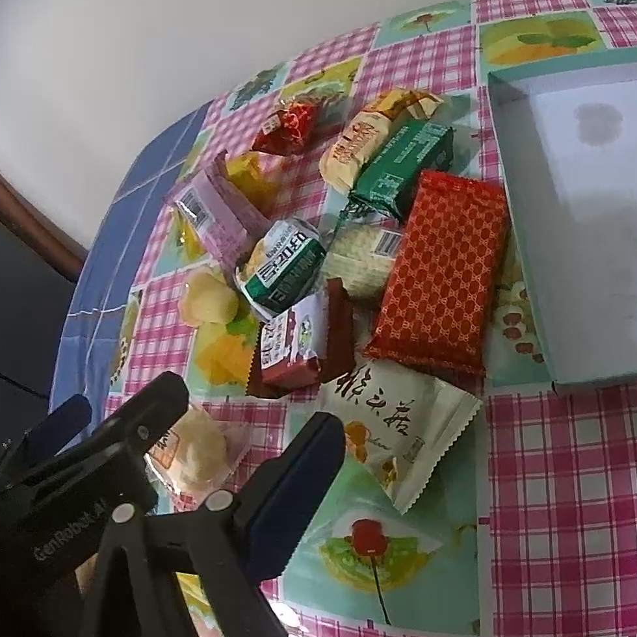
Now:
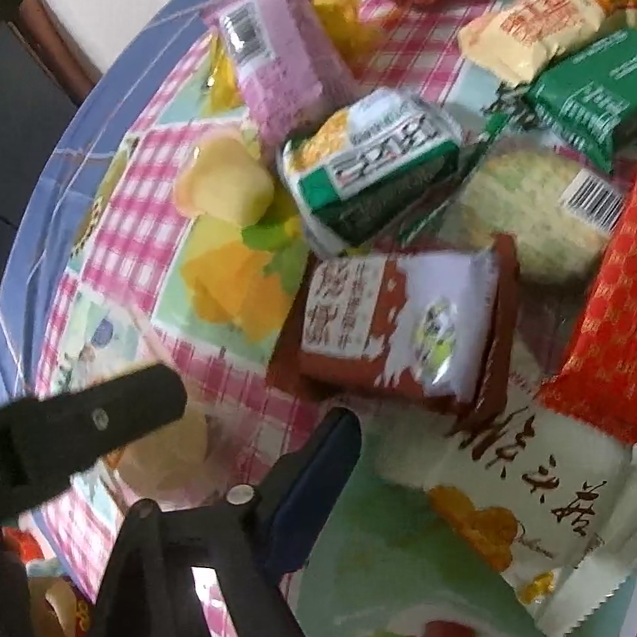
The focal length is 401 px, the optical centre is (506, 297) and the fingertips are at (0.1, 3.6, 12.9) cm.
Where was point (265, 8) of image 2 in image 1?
[201, 191]
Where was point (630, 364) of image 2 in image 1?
[410, 323]
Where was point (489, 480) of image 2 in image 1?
[349, 407]
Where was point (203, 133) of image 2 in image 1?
[187, 275]
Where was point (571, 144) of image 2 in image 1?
[385, 215]
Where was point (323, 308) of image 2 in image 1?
[267, 345]
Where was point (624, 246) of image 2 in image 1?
[398, 262]
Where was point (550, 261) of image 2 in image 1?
[367, 285]
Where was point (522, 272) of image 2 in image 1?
[351, 294]
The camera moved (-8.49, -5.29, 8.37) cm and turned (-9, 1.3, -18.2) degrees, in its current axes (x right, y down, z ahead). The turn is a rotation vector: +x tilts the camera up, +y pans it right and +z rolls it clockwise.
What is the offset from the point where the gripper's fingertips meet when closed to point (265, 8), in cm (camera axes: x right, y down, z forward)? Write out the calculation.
In image 1: (201, 191)
Lens distortion: too large to triangulate
Depth ≈ 11.9 cm
Right of the camera ≈ -10.8 cm
Down from the camera ≈ -12.9 cm
Offset = (right, down, depth) − fingertips = (-10.8, -12.9, 11.9) − (0.1, 3.6, 12.9) = (-10.9, -16.5, -1.0) cm
Between the fingers? no
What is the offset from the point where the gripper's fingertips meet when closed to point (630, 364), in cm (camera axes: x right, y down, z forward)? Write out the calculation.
In image 1: (410, 323)
Lens distortion: small
Corrected for the turn = (410, 323) rotated by (9, -1.3, 18.2) degrees = (406, 228)
Disparity in x = 406 − 630 = -224 px
Pixels from centre = 406 − 506 = -100 px
Depth = (focal length × move right − pixels from centre × move ahead) / disparity = (401 × (-8.49) − (-100) × 8.37) / (-224) = (-3404.49 − (-837)) / (-224) = -2567.49 / (-224) = 11.5 cm
Right of the camera ≈ 3.7 cm
Down from the camera ≈ 2.0 cm
Offset = (right, down, depth) − fingertips = (3.7, 2.0, 11.5) − (0.1, 3.6, 12.9) = (3.6, -1.6, -1.4) cm
Between the fingers? no
